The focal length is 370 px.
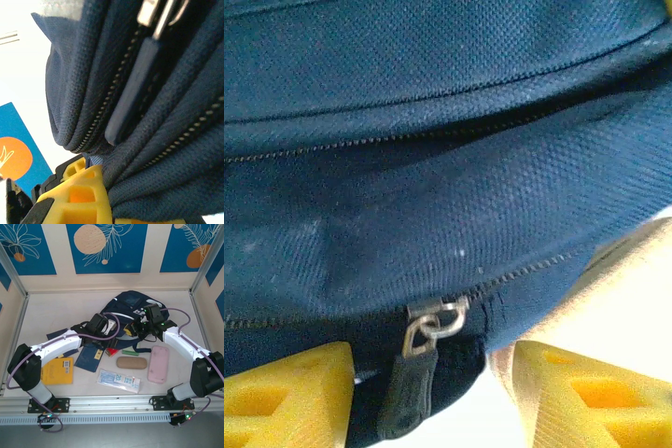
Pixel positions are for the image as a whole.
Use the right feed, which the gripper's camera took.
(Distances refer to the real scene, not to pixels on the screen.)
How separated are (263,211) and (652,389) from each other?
8.1 centimetres

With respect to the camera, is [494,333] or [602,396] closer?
[602,396]

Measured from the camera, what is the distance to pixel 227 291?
0.237 ft

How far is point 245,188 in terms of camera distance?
74 mm

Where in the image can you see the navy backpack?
(408,186)

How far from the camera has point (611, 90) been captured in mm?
70

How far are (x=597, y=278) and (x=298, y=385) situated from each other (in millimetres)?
194

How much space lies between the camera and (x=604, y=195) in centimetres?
6.8

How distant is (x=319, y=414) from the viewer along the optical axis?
2.66 inches

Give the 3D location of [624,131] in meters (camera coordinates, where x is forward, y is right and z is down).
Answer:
(0.064, 0.030, -0.016)

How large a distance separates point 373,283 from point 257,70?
0.045 m

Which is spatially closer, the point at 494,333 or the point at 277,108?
the point at 277,108

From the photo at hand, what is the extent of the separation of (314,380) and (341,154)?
45 mm

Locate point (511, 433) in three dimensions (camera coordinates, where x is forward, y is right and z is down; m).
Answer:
(0.216, 0.037, 0.122)

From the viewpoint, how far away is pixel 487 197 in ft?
0.217

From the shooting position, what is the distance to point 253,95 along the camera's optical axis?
6.5cm

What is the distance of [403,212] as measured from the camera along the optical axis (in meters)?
0.070

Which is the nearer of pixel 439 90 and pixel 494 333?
pixel 439 90
